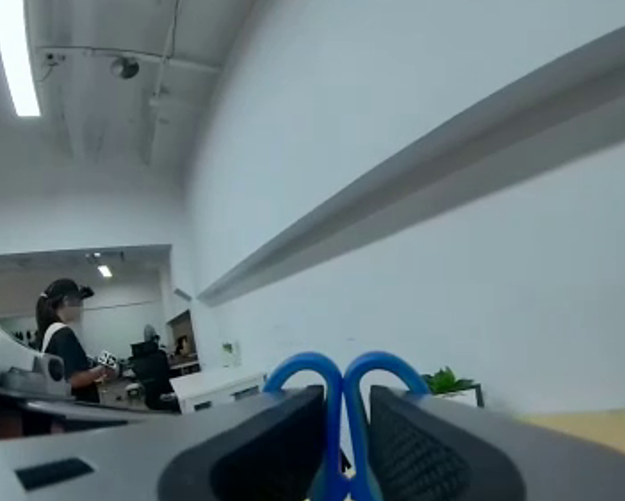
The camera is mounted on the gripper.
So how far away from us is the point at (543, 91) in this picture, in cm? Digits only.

42.6

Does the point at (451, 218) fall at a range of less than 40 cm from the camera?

no

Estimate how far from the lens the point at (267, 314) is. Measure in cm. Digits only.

176.7

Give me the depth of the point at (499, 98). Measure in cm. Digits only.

45.9

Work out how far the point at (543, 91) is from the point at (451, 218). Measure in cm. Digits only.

40.8

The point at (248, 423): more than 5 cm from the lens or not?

yes

